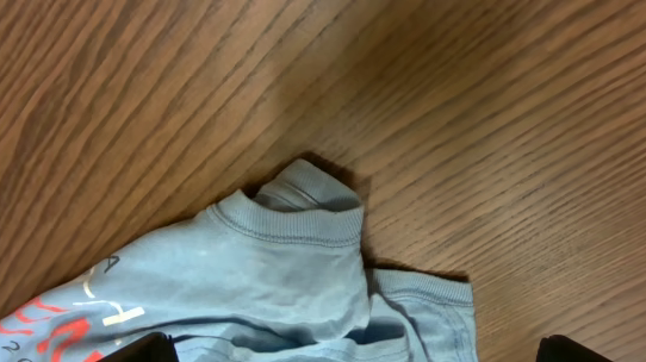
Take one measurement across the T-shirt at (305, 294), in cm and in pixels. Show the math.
Physical size ≈ 26.9 cm
Opposite edges: (44, 294), (471, 294)
Apparent size = 471 − 44 = 427 px
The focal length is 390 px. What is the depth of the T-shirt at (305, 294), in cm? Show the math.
Distance from the camera = focal length × physical size / apparent size = 390 × 26.9 / 427 = 24.6 cm
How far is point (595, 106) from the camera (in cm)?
18.0
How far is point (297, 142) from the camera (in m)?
0.196
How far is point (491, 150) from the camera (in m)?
0.193
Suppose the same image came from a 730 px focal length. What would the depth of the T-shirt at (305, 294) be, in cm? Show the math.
Distance from the camera = focal length × physical size / apparent size = 730 × 26.9 / 427 = 46.0 cm
